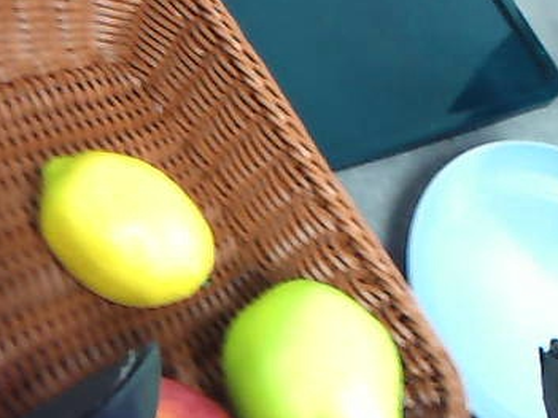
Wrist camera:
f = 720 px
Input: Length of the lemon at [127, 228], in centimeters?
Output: 8.3 centimeters
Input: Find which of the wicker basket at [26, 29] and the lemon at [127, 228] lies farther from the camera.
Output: the wicker basket
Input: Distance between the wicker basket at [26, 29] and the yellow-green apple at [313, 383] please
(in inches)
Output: 8.9 inches
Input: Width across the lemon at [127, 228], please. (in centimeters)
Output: 5.7 centimeters
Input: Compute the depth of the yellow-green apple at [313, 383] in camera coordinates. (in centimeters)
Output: 27.0 centimeters
